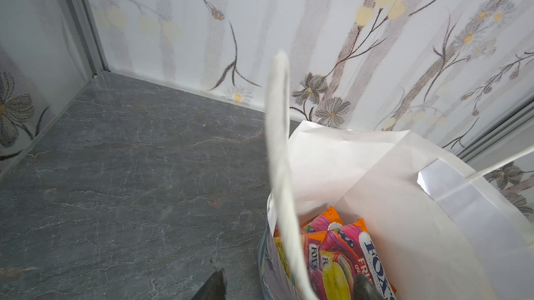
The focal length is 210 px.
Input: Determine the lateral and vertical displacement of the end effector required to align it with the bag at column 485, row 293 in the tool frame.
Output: 18.1 centimetres right, 9.6 centimetres down
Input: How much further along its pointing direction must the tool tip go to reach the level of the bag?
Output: roughly 5.5 centimetres
